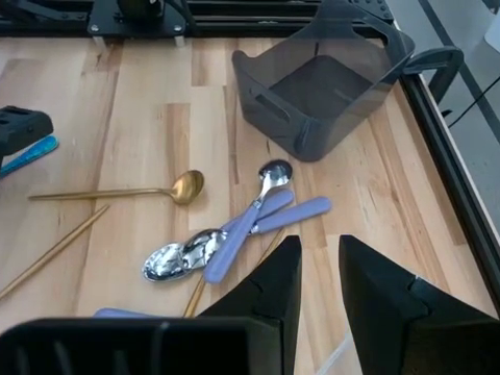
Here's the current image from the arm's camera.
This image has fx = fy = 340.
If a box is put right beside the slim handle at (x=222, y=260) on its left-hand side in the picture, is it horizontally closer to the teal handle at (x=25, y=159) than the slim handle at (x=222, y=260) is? yes
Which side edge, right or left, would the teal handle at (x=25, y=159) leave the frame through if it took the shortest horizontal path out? left
